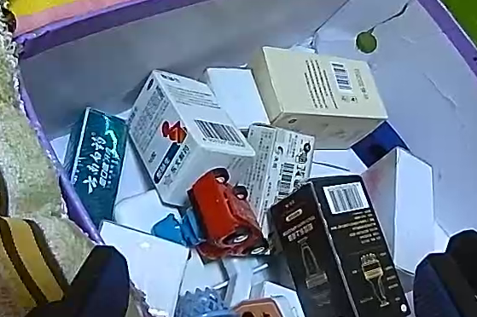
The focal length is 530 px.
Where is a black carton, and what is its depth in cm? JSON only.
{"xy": [347, 263], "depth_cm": 24.9}
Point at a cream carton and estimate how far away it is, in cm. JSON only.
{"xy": [322, 87], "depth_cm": 35.1}
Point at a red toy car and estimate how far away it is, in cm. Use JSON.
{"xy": [225, 216], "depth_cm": 25.2}
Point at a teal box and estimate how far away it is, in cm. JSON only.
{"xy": [100, 159], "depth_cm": 25.9}
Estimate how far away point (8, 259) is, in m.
0.096
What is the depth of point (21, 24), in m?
0.189
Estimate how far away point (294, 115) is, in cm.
33.0
